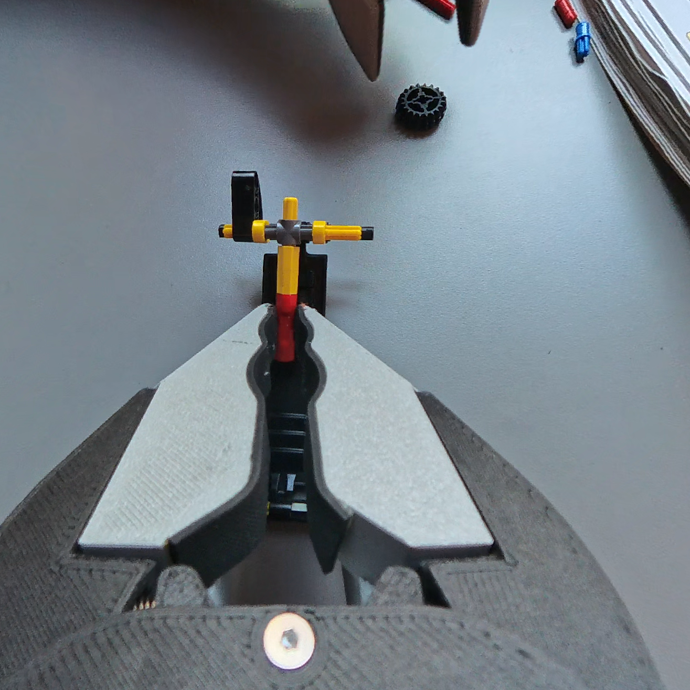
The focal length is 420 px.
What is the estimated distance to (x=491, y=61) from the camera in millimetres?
208

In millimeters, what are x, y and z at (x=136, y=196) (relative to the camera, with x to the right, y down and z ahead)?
(-96, -67, 180)

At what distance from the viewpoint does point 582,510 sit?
0.482 feet

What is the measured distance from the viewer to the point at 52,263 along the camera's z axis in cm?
16.8

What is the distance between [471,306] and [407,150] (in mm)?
76

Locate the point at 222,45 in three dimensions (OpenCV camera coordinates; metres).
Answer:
(-0.065, -0.152, 0.210)

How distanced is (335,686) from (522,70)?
24.0cm

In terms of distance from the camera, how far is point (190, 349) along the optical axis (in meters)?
0.16

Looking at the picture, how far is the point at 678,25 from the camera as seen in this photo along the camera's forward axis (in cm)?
19.8

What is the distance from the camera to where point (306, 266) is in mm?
155

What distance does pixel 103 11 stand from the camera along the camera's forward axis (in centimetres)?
21.7

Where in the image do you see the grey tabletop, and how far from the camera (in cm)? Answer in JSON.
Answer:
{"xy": [89, 152], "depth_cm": 18.8}

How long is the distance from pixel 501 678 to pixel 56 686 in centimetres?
4.9

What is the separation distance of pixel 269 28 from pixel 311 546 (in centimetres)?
24.2

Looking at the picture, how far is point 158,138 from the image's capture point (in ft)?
0.63
